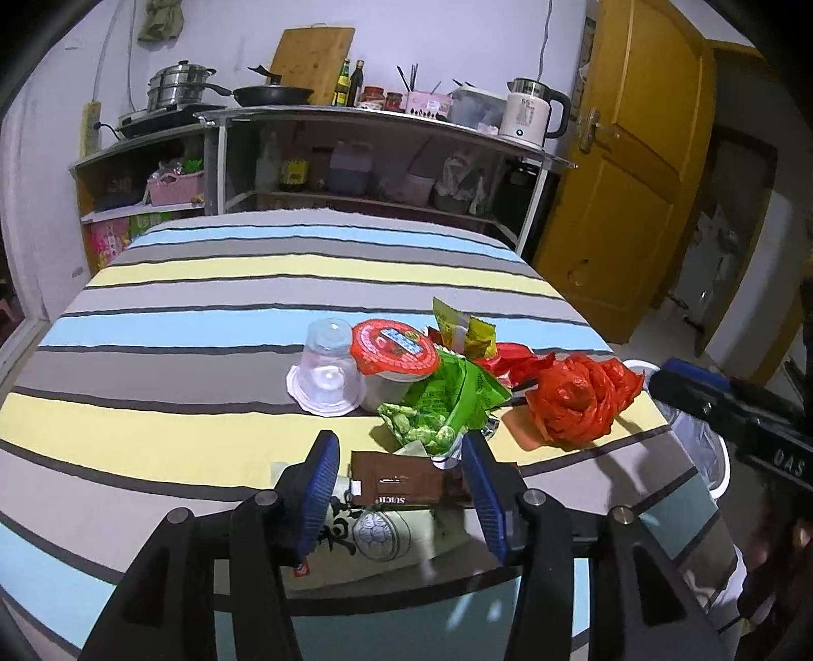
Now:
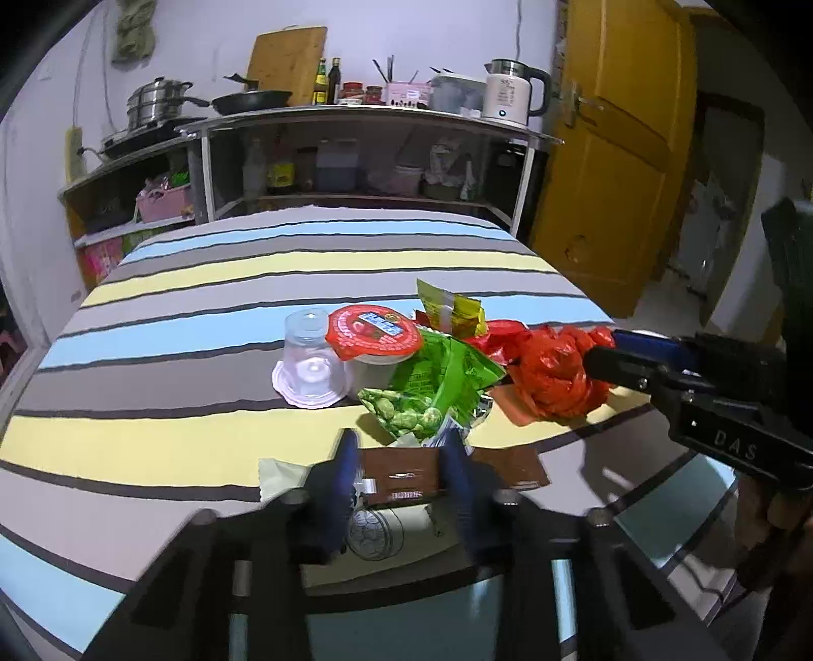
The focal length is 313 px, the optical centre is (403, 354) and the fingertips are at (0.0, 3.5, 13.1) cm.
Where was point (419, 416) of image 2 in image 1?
[434, 433]
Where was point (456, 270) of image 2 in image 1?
[466, 289]
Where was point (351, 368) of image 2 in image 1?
[368, 380]
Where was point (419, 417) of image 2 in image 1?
[434, 434]
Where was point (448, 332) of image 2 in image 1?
[462, 353]
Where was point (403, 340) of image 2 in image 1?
[423, 359]
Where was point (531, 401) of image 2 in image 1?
[542, 427]
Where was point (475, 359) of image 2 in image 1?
[485, 381]
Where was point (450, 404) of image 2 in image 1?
[462, 424]
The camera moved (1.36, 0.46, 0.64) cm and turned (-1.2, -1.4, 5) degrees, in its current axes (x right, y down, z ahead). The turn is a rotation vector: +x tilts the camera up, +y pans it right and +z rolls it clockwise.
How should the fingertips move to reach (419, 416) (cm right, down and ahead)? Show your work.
In image 1: (434, 433)
Lens distortion: small
Without the rotation = (434, 433) rotated by (1.2, 1.4, -5) degrees = (448, 423)
Disparity in x = 448 - 419 = 29 px
Pixels from centre = 448 - 403 = 45 px
Depth = (focal length × move right - pixels from centre × move ahead) / disparity = (313 × 1.36 - 45 × 0.64) / 29 = (425.68 - 28.8) / 29 = 396.88 / 29 = 13.7 cm
Right of the camera = (x - centre x) × depth / focal length = (419 - 403) × 13.7 / 313 = 0.7 cm
Down from the camera = (y - centre y) × depth / focal length = (416 - 354) × 13.7 / 313 = 2.7 cm
From the fingertips = (right, down, depth) - fingertips = (0.7, 2.7, 13.7) - (0.0, 3.5, 13.1) = (0.7, -0.8, 0.6) cm
Between the fingers? maybe
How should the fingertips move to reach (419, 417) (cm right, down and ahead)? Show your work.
In image 1: (434, 434)
Lens distortion: small
Without the rotation = (434, 434) rotated by (1.2, 1.4, -5) degrees = (448, 424)
Disparity in x = 448 - 419 = 29 px
Pixels from centre = 448 - 403 = 45 px
Depth = (focal length × move right - pixels from centre × move ahead) / disparity = (313 × 1.36 - 45 × 0.64) / 29 = (425.68 - 28.8) / 29 = 396.88 / 29 = 13.7 cm
Right of the camera = (x - centre x) × depth / focal length = (419 - 403) × 13.7 / 313 = 0.7 cm
Down from the camera = (y - centre y) × depth / focal length = (417 - 354) × 13.7 / 313 = 2.8 cm
From the fingertips = (right, down, depth) - fingertips = (0.7, 2.8, 13.7) - (0.0, 3.5, 13.1) = (0.7, -0.7, 0.6) cm
Between the fingers? maybe
